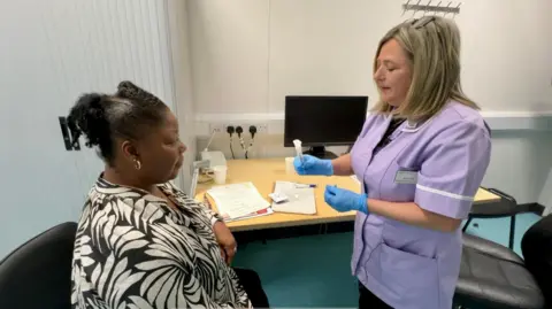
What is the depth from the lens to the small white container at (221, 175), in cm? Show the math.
Edge pixels: (219, 165), (219, 184)
True span across the view ~ 10.7 cm
Apparent span = 184 - 165 = 19 px
Focal length ~ 290 px
Distance from the camera = focal length * true span / apparent span = 290 * 10.7 / 19 = 163.3 cm
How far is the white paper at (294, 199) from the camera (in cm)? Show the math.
Edge pixels: (272, 204), (315, 204)
True span across the view ~ 21.8 cm
Apparent span = 315 - 272 = 43 px
Distance from the camera = focal length * true span / apparent span = 290 * 21.8 / 43 = 147.0 cm
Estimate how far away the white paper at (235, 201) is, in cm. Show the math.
Edge pixels: (212, 208), (265, 199)
True span across the view ~ 26.7 cm
Apparent span = sqrt((265 - 212)**2 + (208 - 199)**2) = 54 px
Distance from the camera = focal length * true span / apparent span = 290 * 26.7 / 54 = 143.4 cm
